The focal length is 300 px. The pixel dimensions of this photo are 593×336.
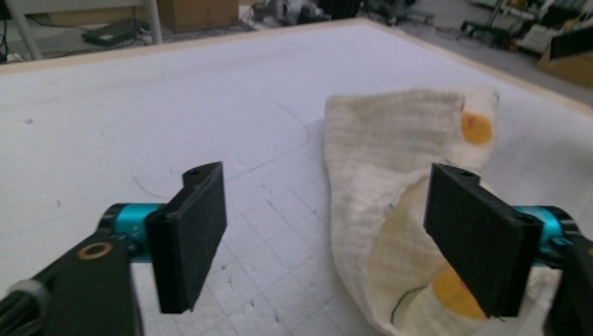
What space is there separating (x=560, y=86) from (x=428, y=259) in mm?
2929

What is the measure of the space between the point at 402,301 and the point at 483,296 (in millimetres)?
86

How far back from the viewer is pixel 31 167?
0.20 meters

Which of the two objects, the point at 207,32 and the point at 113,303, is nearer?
the point at 113,303

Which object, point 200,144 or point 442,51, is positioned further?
point 442,51

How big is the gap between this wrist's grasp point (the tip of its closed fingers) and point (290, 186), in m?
0.10

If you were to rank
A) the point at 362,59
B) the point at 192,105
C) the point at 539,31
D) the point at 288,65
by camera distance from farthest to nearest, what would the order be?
the point at 539,31 → the point at 362,59 → the point at 288,65 → the point at 192,105

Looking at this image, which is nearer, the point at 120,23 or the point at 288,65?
the point at 288,65

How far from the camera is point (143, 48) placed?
0.39 m

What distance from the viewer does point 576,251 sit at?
63 mm

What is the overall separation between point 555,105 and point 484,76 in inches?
3.74

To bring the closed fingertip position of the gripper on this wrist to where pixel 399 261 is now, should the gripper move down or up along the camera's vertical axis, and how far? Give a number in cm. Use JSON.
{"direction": "down", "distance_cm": 4.0}

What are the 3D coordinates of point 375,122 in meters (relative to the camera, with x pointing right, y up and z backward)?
(0.059, 0.032, -0.222)

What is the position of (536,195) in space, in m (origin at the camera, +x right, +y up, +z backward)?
(0.195, -0.023, -0.243)

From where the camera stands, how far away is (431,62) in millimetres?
455

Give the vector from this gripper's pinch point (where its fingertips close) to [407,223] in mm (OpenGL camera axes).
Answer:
(42, -20, -31)

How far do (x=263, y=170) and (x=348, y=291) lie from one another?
0.11m

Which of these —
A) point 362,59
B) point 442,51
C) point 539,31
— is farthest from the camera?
point 539,31

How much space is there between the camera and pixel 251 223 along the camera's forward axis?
0.19 m

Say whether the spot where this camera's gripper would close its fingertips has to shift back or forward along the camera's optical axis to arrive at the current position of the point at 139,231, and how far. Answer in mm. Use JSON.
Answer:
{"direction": "back", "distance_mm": 38}

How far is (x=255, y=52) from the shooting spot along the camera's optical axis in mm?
393

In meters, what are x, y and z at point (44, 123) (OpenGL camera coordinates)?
(-0.195, 0.033, -0.233)

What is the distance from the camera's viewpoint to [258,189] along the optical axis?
0.21 m

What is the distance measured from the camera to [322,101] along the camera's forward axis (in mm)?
314

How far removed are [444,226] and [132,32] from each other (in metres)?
2.29

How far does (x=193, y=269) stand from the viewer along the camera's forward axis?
0.07 meters

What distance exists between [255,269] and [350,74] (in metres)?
0.29
